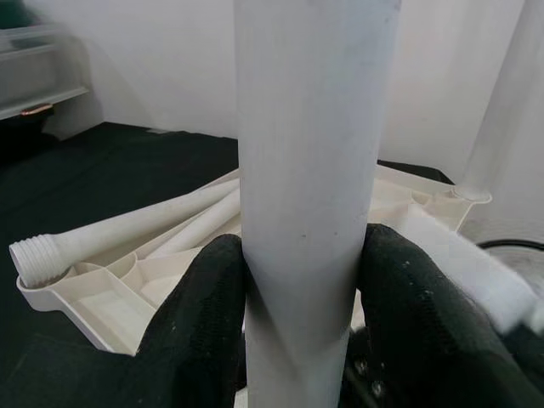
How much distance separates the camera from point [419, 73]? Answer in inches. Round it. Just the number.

23

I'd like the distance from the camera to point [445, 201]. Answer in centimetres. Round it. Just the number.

53

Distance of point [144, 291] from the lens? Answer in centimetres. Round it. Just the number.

37

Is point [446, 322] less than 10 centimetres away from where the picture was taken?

yes

